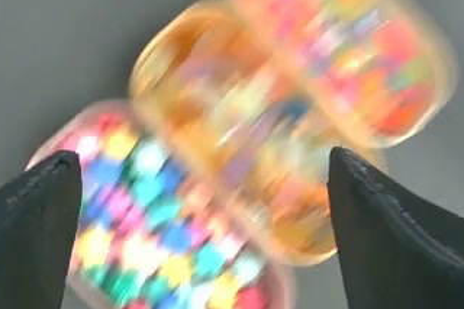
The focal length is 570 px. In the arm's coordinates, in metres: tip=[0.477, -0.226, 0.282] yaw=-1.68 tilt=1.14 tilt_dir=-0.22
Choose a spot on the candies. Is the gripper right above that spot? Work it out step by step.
Candies: pixel (163, 264)
Spot straight below the gripper: (124, 208)
Offset right in the picture: about 0.027 m
Offset up in the picture: about -0.036 m
Picture right, in the arm's axes = (cos(yaw), sin(yaw)) = (cos(-1.68), sin(-1.68)) = (-0.109, -0.994)
Picture up, in the arm's axes = (-sin(yaw), cos(yaw)) = (0.994, -0.109)
Move = offset right * picture right + offset up * picture up = 0.027 * (-0.109, -0.994) + (-0.036) * (0.994, -0.109) = (-0.039, -0.023) m
Goal = tip + move = (0.477, -0.226) + (-0.039, -0.023) = (0.438, -0.249) m
Length of the move = sqrt((-0.039)^2 + (-0.023)^2) = 0.045 m
Lined up (within 0.02 m)? 0.045 >= 0.02, so no
